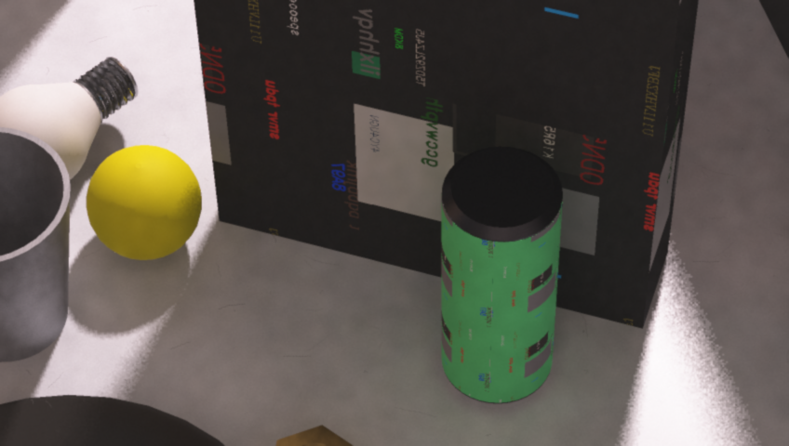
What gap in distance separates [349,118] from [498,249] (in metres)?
0.11

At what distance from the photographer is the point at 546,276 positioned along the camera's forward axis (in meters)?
1.08

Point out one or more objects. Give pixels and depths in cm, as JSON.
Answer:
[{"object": "ball", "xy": [143, 202], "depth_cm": 116.4}, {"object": "can", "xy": [499, 272], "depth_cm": 106.4}]

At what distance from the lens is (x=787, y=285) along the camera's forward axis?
3.905ft

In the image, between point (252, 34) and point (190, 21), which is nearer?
point (252, 34)

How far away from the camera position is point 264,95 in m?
1.13

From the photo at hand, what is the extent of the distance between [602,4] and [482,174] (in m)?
0.10

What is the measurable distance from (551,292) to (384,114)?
11.2 centimetres

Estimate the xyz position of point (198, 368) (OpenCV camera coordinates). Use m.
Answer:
(-0.094, 0.070, 1.165)

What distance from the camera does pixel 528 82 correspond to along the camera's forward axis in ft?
3.48

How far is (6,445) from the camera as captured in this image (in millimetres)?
1120

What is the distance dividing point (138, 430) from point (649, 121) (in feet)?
0.91

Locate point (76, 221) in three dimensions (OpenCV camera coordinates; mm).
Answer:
(-160, -1, 1222)

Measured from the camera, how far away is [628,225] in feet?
3.66

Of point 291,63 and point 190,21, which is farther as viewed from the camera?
point 190,21

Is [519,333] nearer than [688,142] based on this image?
Yes

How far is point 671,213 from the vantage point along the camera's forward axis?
117.2 cm

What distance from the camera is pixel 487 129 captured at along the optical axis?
109.6 cm
